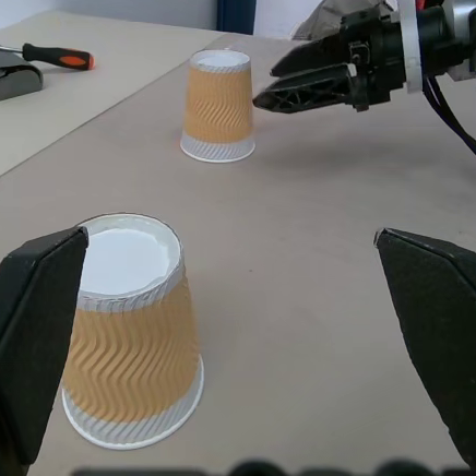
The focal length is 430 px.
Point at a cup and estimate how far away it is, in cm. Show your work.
Location: (133, 369)
Edge pixels: (124, 449), (153, 218)
Span in the image = sqrt((153 - 124)^2 + (449 - 218)^2) = 233 px
Real span ≈ 10.6 cm
Distance = focal length * real span / span in the image = 430 * 10.6 / 233 = 19.6 cm
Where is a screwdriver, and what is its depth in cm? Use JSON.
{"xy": [78, 60], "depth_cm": 60.9}
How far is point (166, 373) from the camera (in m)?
0.197
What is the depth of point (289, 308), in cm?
26.2
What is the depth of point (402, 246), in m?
0.091
